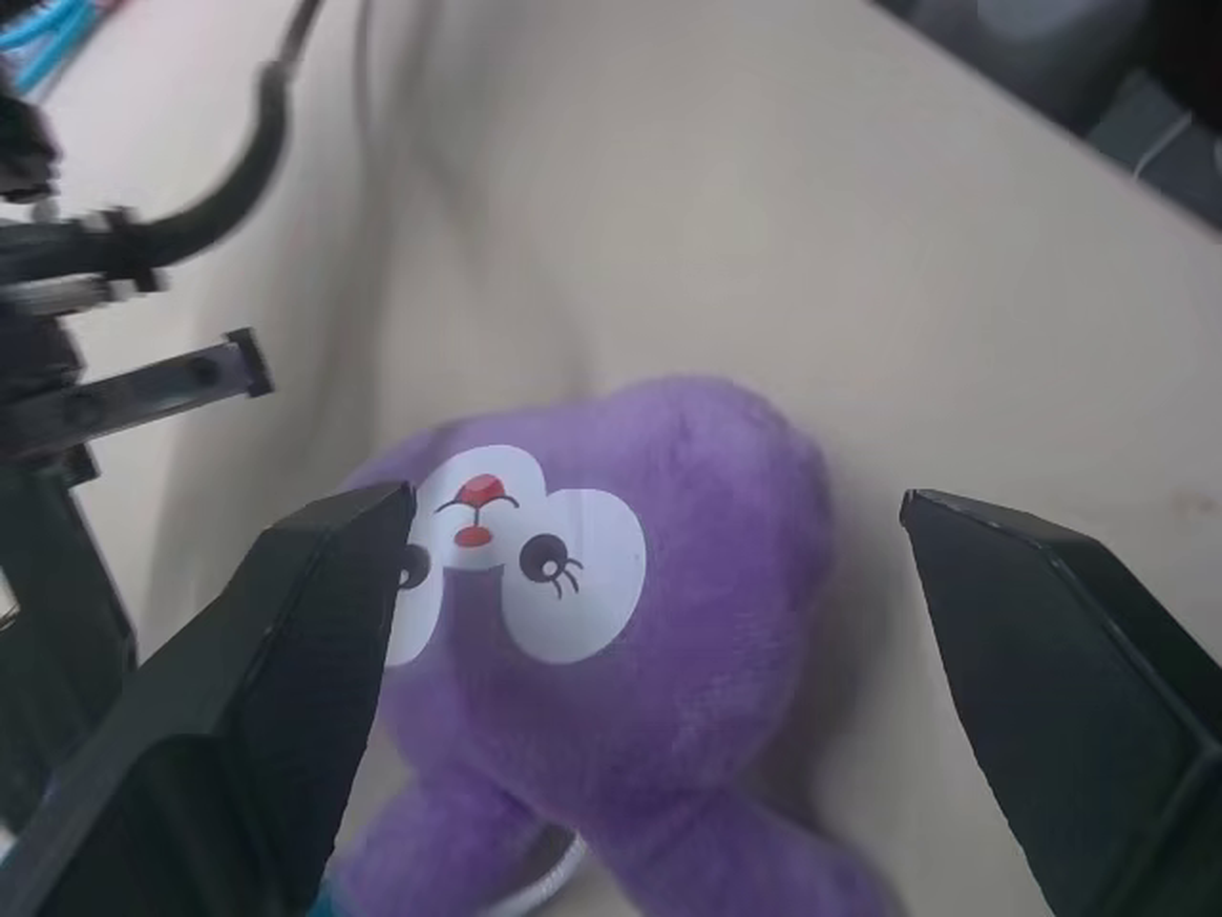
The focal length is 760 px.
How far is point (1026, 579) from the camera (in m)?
0.076
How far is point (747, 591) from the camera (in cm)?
11.0
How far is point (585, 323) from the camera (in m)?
0.199
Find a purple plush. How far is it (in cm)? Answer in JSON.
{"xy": [631, 650], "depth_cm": 11.1}
